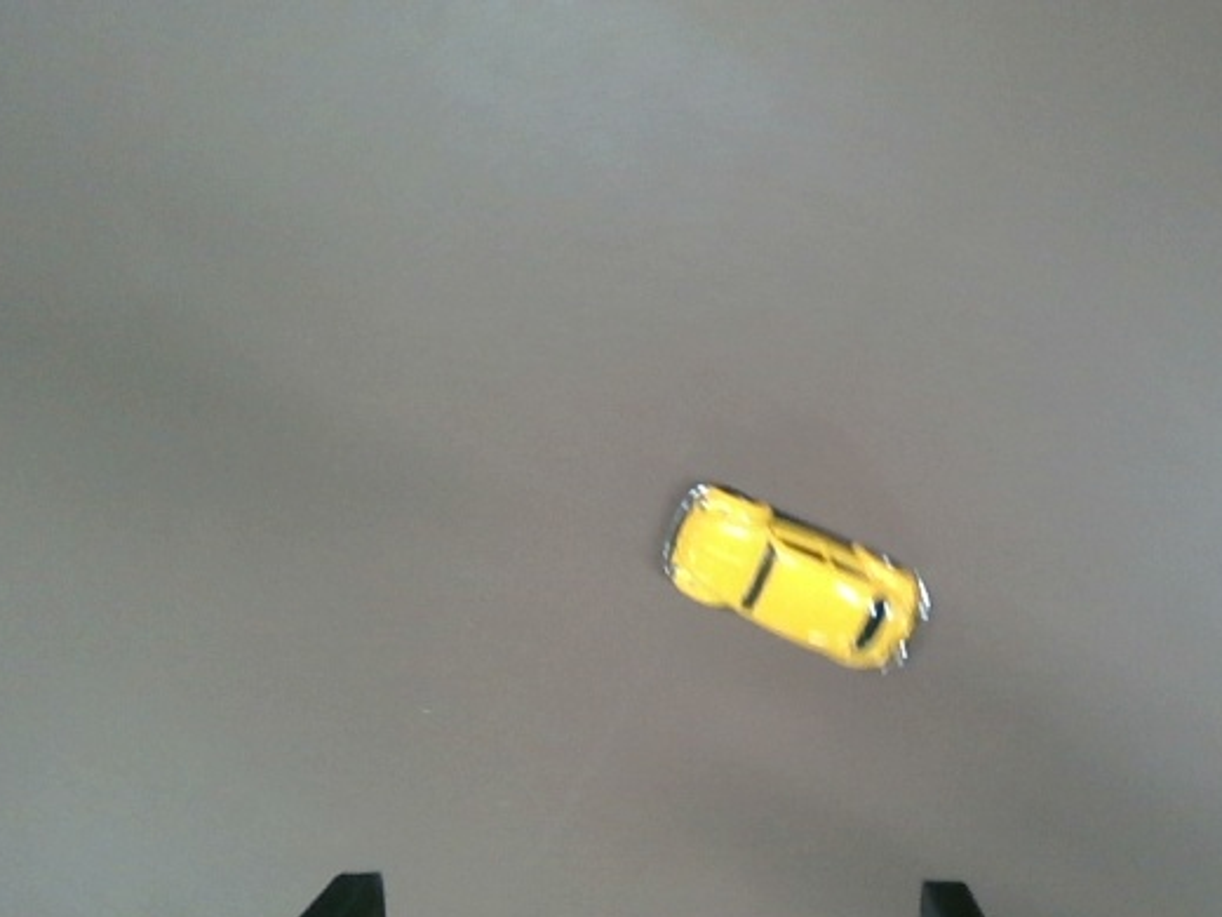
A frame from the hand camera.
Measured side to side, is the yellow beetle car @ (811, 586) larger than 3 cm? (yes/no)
Yes.
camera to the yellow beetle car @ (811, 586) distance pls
14 in.
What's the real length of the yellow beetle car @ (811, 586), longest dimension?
4 in.
